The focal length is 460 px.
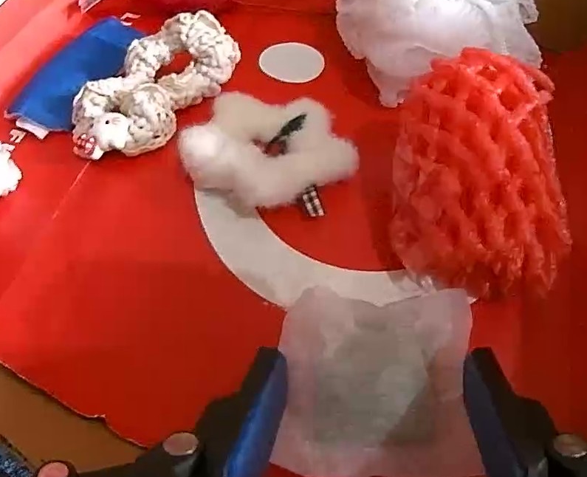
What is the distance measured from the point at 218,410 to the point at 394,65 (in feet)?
0.474

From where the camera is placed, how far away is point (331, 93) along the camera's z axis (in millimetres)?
195

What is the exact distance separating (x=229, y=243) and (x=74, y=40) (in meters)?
0.153

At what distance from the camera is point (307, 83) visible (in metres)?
0.199

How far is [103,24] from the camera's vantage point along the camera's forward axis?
210mm

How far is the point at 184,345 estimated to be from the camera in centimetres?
13.8

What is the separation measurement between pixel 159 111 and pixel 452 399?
146 mm

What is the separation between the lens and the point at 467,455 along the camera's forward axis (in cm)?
10.8

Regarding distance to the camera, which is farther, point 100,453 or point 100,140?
point 100,140

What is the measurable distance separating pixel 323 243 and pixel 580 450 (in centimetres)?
10.6

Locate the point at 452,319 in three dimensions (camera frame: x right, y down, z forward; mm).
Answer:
(46, 24, 123)

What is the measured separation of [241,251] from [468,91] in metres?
0.089

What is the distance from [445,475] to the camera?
4.23 inches

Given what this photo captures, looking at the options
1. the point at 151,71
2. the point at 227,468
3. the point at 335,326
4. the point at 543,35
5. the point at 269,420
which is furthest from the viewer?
the point at 543,35

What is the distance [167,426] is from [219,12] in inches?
8.16

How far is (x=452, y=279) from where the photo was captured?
0.128 meters

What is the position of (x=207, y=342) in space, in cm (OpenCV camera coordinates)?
(-2.8, 3.2, 13.8)

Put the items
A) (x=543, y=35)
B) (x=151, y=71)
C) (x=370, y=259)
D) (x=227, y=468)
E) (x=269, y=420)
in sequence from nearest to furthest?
(x=227, y=468) → (x=269, y=420) → (x=370, y=259) → (x=151, y=71) → (x=543, y=35)

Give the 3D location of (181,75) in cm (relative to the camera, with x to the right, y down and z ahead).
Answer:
(-4.7, -6.5, 17.2)

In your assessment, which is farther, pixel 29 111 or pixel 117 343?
pixel 29 111

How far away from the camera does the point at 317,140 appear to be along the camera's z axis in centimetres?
16.2

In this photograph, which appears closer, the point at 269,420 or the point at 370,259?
the point at 269,420

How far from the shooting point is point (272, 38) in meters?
0.217
